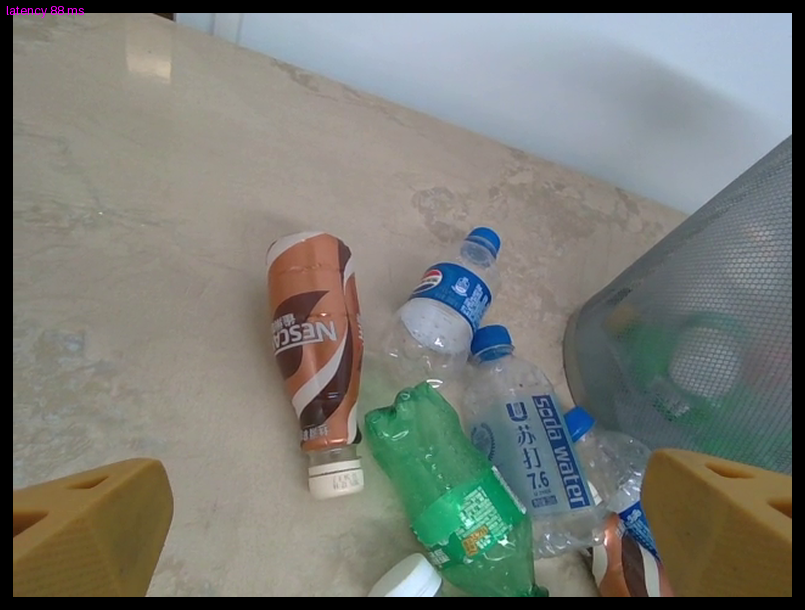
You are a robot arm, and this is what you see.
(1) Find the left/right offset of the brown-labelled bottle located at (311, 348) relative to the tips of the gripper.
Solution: left 0.053 meters
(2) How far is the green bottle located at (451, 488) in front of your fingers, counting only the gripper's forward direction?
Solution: about 0.125 meters
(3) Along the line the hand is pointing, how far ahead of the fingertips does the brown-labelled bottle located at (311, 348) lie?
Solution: about 0.172 meters
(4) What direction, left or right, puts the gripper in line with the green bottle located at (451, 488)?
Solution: right
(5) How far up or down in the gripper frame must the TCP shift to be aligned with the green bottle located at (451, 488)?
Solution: down 0.140 meters
